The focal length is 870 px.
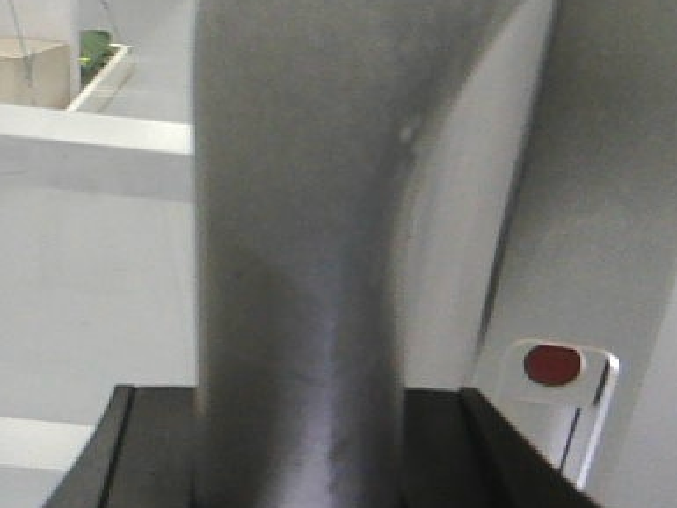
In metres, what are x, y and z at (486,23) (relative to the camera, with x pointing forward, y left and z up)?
(0.068, -0.011, 0.018)

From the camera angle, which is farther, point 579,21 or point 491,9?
point 579,21

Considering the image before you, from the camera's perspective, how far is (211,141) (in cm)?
7.3

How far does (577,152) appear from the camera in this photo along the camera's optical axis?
24.4 centimetres

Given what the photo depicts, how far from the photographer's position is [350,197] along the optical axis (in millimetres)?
72

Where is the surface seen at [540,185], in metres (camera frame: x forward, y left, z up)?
(0.249, -0.057, 0.020)

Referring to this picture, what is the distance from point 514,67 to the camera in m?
0.213

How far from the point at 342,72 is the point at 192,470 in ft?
0.154

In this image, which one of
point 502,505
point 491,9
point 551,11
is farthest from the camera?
point 551,11

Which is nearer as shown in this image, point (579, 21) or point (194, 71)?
point (194, 71)

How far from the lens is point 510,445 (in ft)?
0.318

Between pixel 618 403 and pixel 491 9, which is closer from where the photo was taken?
pixel 491 9

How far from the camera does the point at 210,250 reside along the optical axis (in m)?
0.079

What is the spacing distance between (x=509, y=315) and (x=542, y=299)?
0.42 inches

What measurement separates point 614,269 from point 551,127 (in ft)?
0.144

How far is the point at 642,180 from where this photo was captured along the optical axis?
242mm

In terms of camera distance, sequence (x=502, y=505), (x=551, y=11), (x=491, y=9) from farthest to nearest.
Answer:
(x=551, y=11) > (x=502, y=505) > (x=491, y=9)

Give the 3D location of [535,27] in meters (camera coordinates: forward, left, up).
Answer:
(0.222, -0.050, 0.058)

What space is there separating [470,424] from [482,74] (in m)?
0.106

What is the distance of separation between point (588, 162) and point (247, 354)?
18.3cm

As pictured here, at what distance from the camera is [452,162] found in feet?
0.603

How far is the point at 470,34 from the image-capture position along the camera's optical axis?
67mm

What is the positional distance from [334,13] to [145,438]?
5.4 centimetres
